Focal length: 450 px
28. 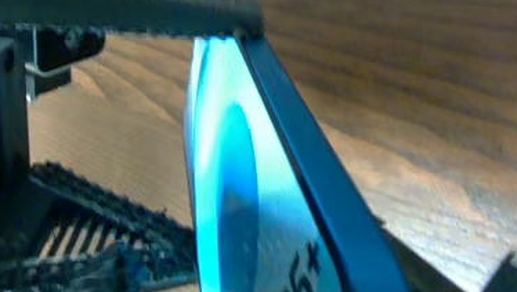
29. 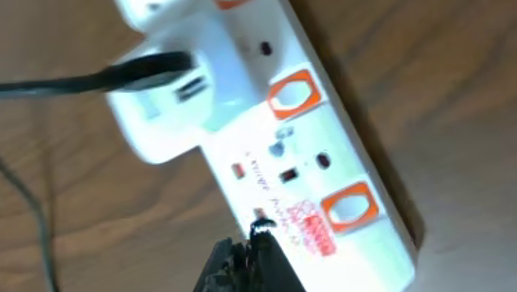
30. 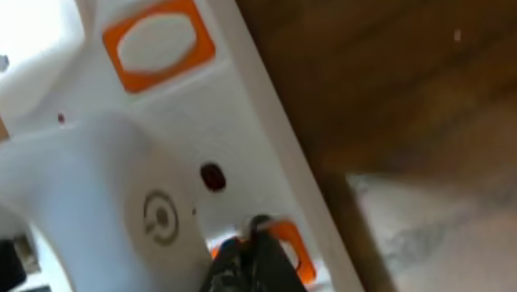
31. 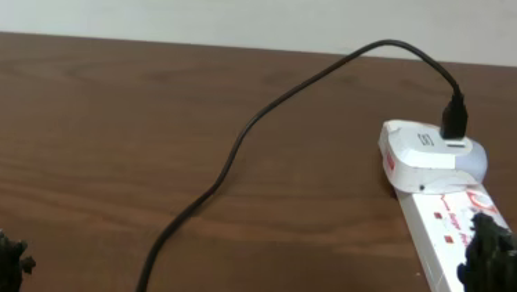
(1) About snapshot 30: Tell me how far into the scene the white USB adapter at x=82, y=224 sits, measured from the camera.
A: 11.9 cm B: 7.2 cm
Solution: B
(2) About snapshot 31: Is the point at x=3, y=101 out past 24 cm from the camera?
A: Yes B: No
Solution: A
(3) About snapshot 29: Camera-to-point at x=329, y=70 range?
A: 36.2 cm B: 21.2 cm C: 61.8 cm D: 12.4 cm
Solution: B
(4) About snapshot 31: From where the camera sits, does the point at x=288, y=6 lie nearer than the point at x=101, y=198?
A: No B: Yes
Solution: A
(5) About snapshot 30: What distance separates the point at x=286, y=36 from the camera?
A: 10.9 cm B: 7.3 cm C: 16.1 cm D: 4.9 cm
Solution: A
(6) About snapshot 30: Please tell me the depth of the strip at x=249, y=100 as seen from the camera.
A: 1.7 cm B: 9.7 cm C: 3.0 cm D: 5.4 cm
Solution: B
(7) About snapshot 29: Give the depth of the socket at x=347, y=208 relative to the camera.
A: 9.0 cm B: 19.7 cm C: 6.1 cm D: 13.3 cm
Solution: B
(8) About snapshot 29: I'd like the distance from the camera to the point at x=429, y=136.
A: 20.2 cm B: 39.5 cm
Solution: A
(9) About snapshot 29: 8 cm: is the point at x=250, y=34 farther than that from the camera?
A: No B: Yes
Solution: B
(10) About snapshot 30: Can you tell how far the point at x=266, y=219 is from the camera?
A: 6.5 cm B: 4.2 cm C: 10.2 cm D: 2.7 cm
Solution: C
